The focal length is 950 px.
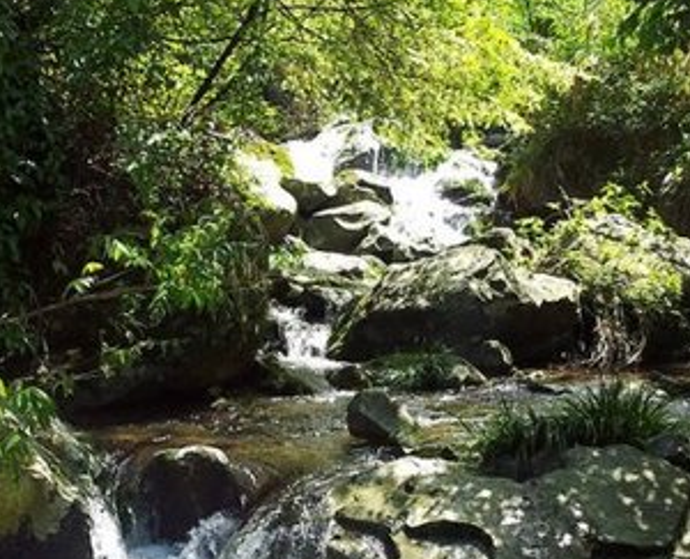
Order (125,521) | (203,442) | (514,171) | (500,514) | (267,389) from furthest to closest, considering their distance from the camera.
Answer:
1. (514,171)
2. (267,389)
3. (203,442)
4. (125,521)
5. (500,514)

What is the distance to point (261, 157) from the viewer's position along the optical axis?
6400mm

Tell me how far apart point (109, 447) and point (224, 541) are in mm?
1252

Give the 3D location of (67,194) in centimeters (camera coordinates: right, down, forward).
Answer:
(-152, -46, 522)

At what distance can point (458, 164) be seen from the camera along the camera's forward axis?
560 inches

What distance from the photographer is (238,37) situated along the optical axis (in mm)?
5723

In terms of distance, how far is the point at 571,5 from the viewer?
876 cm

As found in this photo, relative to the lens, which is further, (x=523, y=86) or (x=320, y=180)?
(x=320, y=180)

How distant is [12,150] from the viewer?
483 centimetres

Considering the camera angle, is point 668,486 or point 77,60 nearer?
point 668,486

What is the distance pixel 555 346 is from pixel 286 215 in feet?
11.9

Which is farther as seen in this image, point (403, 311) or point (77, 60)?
point (403, 311)

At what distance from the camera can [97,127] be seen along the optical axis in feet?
17.6

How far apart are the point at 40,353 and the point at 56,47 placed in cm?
164

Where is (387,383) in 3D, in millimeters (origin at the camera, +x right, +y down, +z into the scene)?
(337, 825, 7516)

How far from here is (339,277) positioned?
1004cm

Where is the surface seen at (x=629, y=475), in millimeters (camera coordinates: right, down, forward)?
(1206, 833, 4028)

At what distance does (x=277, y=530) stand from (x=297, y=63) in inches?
131

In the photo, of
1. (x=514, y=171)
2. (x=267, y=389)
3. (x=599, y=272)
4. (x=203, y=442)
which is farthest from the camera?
(x=514, y=171)

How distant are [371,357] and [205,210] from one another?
10.9 ft

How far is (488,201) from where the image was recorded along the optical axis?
43.0 feet

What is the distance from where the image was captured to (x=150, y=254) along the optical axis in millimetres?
4932

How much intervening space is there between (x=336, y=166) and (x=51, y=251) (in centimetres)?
864
